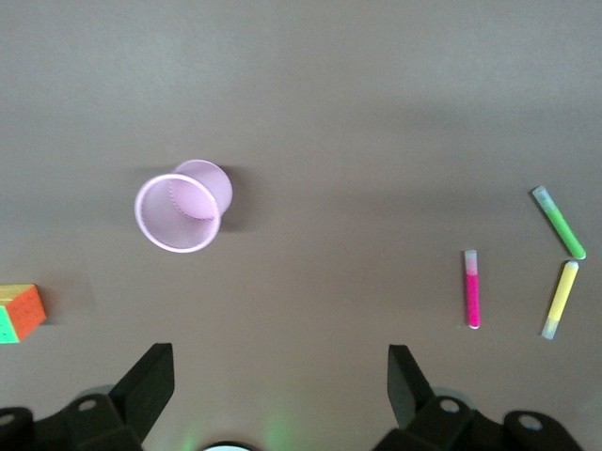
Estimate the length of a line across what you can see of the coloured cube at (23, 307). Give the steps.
Physical size ≈ 7.8 cm
Edge pixels: (23, 284), (23, 339)
Size in pixels = 339 - 284 = 55 px
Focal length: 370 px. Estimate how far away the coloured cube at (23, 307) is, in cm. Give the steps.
Distance = focal length × physical size / size in pixels = 370 × 7.8 / 55 = 52.5 cm
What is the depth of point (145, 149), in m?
0.462
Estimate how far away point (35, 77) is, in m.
0.430
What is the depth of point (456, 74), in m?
0.431
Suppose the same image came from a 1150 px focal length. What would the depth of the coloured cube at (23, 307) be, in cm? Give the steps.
Distance = focal length × physical size / size in pixels = 1150 × 7.8 / 55 = 163.1 cm
